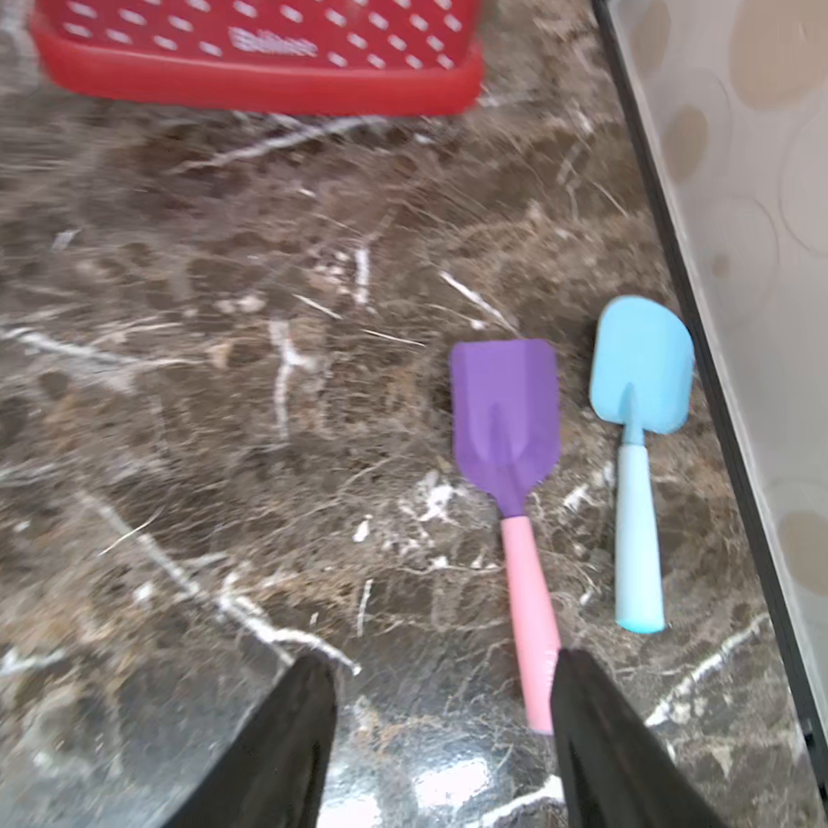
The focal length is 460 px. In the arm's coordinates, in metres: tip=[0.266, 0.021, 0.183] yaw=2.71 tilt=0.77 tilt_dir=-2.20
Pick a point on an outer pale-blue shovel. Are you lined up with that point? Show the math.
Outer pale-blue shovel: at (641, 383)
Spot straight below the gripper: (385, 600)
Offset right in the picture ≈ 0.162 m
Offset up in the picture ≈ 0.127 m
Picture right, in the arm's axes = (cos(yaw), sin(yaw)) = (cos(2.71), sin(2.71)) = (-0.908, 0.418)
Picture up, in the arm's axes = (-sin(yaw), cos(yaw)) = (-0.418, -0.908)
Move = offset right × picture right + offset up × picture up = 0.162 × (-0.908, 0.418) + 0.127 × (-0.418, -0.908) = (-0.200, -0.048) m
Target = tip + move = (0.266, 0.021) + (-0.200, -0.048) = (0.066, -0.027) m
Length of the move = √((-0.200)² + (-0.048)²) = 0.206 m
Lined up (within 0.02 m)? 0.206 ≥ 0.02, so no
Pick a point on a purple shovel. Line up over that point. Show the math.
Purple shovel: at (503, 375)
Spot straight below the gripper: (385, 600)
Offset right in the picture ≈ 0.063 m
Offset up in the picture ≈ 0.121 m
Picture right, in the arm's axes = (cos(yaw), sin(yaw)) = (cos(2.71), sin(2.71)) = (-0.908, 0.418)
Picture up, in the arm's axes = (-sin(yaw), cos(yaw)) = (-0.418, -0.908)
Move = offset right × picture right + offset up × picture up = 0.063 × (-0.908, 0.418) + 0.121 × (-0.418, -0.908) = (-0.108, -0.084) m
Target = tip + move = (0.266, 0.021) + (-0.108, -0.084) = (0.158, -0.063) m
Length of the move = √((-0.108)² + (-0.084)²) = 0.137 m
Lined up before moving (within 0.02 m)? 0.137 ≥ 0.02, so no
